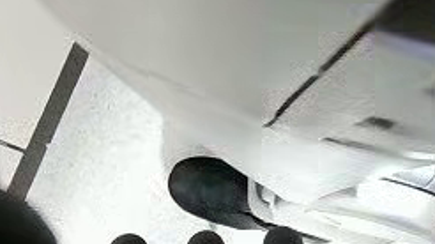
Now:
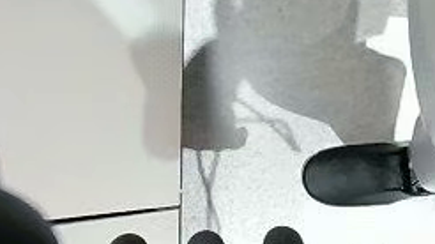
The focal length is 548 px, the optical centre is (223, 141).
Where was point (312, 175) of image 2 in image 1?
[180, 181]
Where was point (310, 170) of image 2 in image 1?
[178, 176]
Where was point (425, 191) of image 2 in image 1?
[273, 227]
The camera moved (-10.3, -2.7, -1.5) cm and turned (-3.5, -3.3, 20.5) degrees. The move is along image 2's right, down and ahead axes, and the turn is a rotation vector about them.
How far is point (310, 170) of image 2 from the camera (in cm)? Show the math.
In image 1: (178, 176)
Lens distortion: small
Without the rotation = (178, 176) rotated by (3.5, 3.3, -20.5) degrees = (218, 151)
Shift in x = 218 − 310 = -92 px
Pixels from centre = 218 − 223 = -5 px
Depth = (focal length × move right − pixels from centre × move ahead) / shift = (548 × (-10.3) − (-5) × (-1.5)) / (-92) = (-5644.4 − 7.5) / (-92) = -5651.9 / (-92) = 61.4 cm
